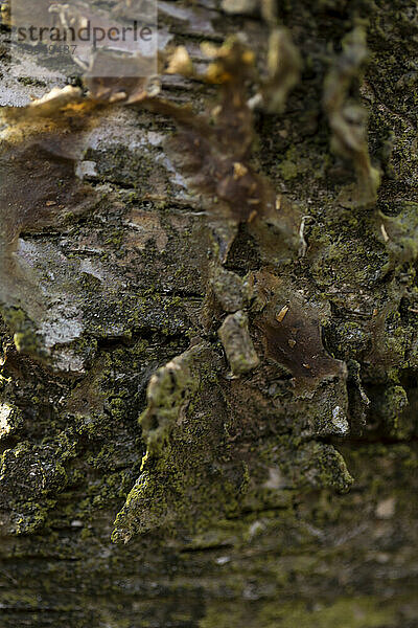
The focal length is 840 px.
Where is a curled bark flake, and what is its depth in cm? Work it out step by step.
Position in the image: (350, 116)
Opposite edges: (344, 39), (361, 204)
Size in pixels = √((361 - 344)² + (204 - 39)²) = 166 px
Actual size ≈ 3.0 cm
Distance from the camera = focal length · actual size / size in pixels = 840 · 3.0 / 166 = 15.2 cm
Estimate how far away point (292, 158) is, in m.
0.166
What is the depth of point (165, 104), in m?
0.161
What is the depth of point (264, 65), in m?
0.149
